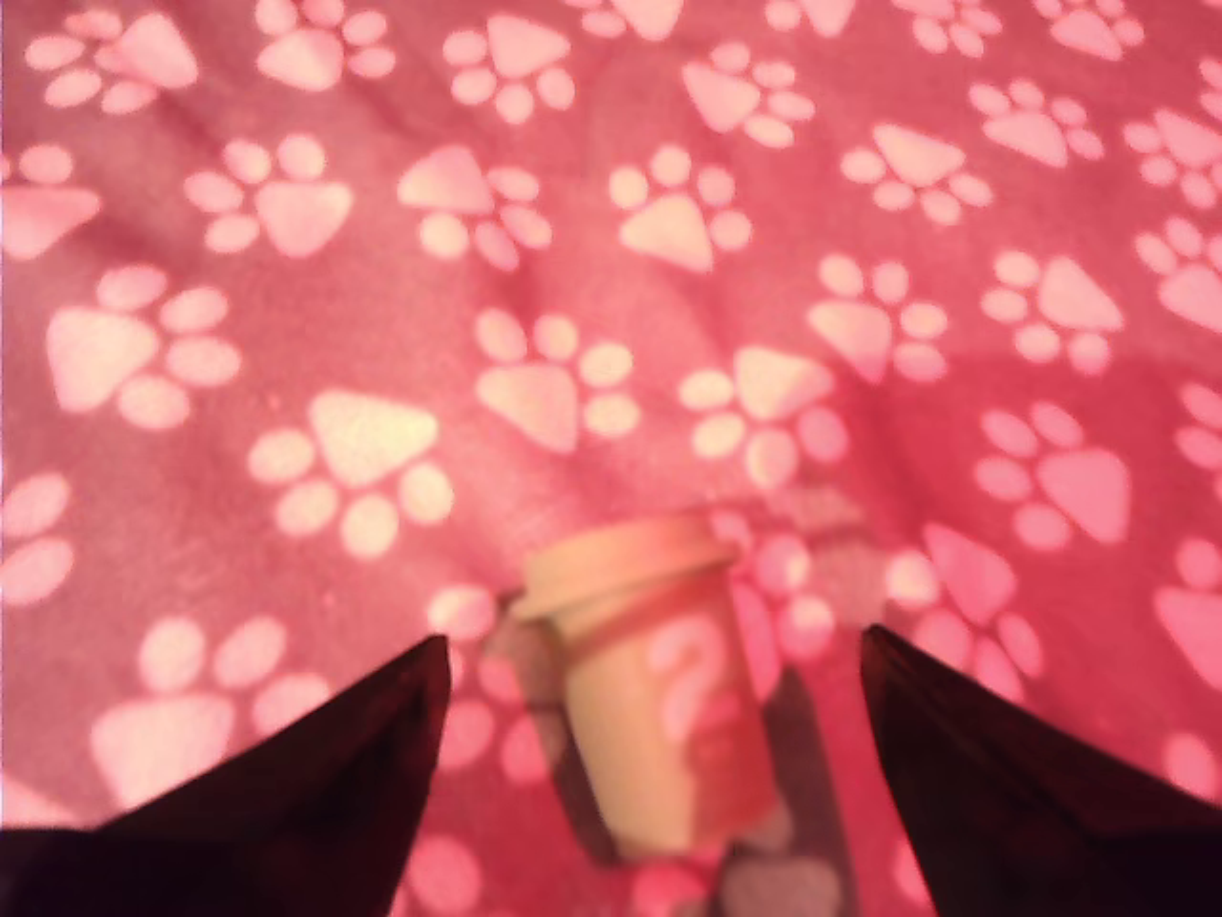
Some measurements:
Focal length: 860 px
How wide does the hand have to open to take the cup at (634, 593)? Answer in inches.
Roughly 1.1 inches.

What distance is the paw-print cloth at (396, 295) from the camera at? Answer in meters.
Approximately 0.168 meters.

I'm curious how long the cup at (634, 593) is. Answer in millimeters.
About 44 millimeters, I think.

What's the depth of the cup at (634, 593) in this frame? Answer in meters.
Roughly 0.118 meters from the viewpoint.

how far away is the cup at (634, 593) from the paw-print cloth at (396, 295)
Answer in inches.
Close to 3.3 inches.

